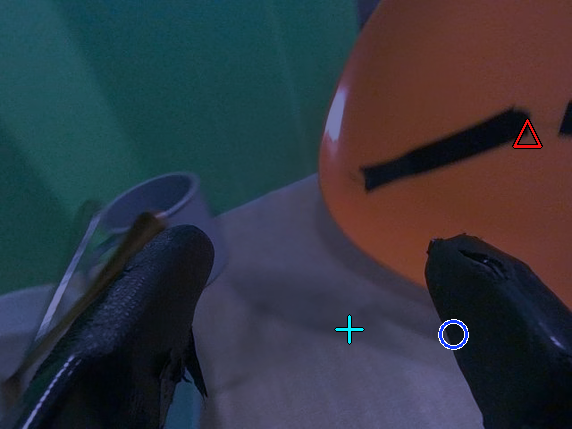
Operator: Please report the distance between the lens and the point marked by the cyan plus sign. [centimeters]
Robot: 23.1 cm.
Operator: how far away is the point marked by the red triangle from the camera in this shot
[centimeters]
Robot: 18.5 cm.
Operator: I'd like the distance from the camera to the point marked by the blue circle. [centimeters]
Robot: 8.6 cm.
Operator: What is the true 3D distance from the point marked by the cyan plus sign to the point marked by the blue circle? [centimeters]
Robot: 15.2 cm.
